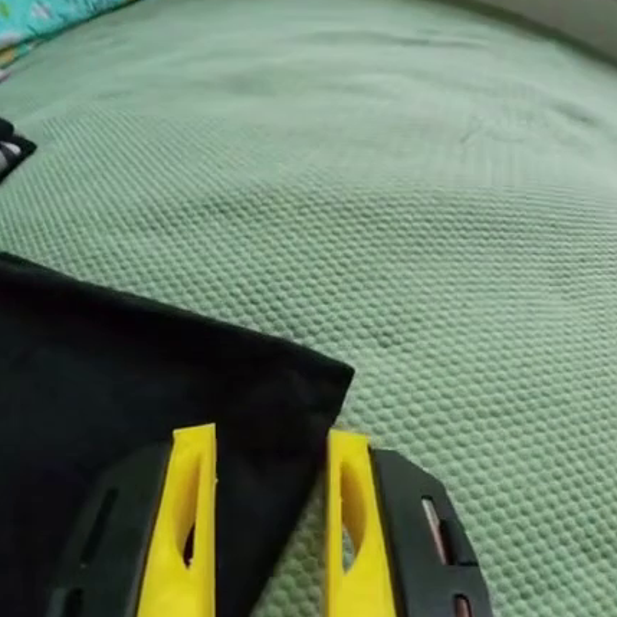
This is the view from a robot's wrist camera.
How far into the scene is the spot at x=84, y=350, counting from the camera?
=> 19.9 cm
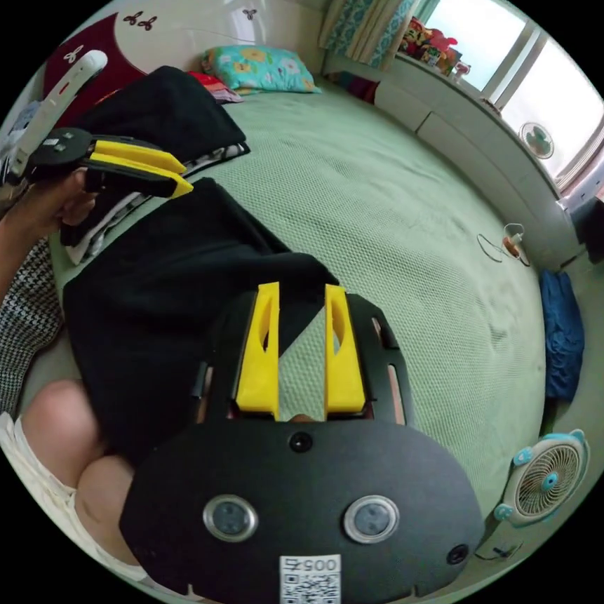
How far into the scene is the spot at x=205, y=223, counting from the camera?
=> 24.8 cm
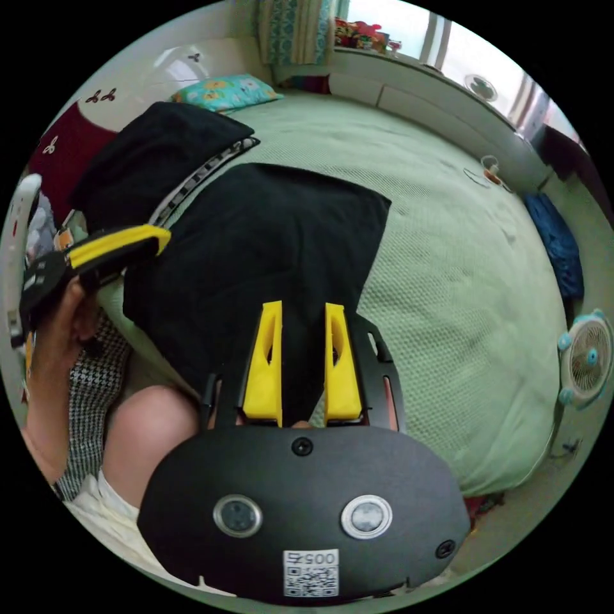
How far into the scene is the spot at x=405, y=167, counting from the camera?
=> 31.9 cm
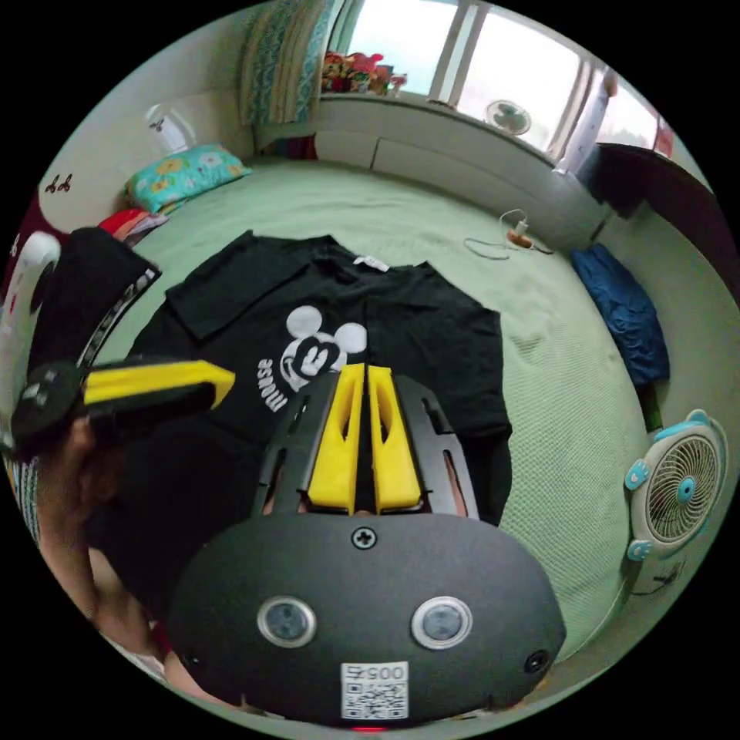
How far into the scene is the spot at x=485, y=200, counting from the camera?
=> 84.0 cm
